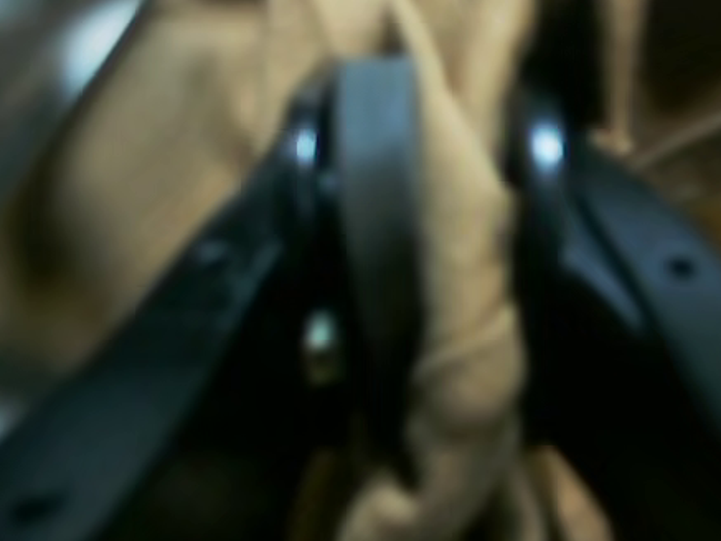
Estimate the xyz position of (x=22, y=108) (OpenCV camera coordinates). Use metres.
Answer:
(-0.091, -0.045, 0.253)

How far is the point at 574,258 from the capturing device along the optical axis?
0.281ft

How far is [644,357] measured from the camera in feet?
0.241

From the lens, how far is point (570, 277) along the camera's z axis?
0.284 feet

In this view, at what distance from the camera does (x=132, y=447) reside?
0.214 feet

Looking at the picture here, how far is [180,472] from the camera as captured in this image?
0.223ft

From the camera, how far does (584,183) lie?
0.094 metres

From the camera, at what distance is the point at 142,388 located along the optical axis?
0.234ft

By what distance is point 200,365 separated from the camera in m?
0.073

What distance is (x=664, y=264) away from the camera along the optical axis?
0.267ft

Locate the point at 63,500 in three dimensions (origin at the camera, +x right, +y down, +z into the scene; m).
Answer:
(-0.018, 0.014, 0.061)
